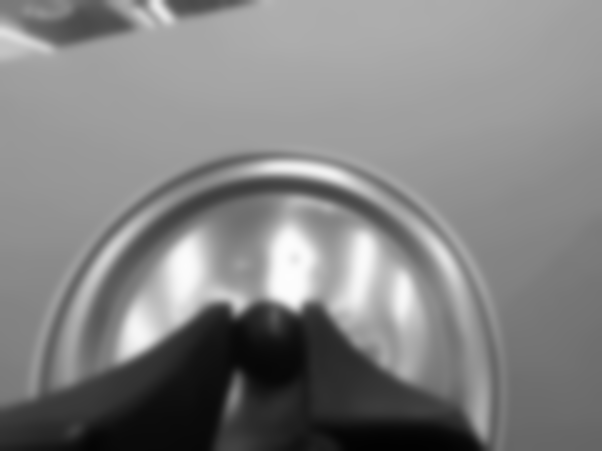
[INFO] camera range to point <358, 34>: 428 mm
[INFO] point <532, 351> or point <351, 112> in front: Point <351, 112>
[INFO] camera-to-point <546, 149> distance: 470 mm
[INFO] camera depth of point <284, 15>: 422 mm
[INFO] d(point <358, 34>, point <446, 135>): 163 mm
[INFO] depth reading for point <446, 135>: 458 mm
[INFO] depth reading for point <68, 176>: 458 mm
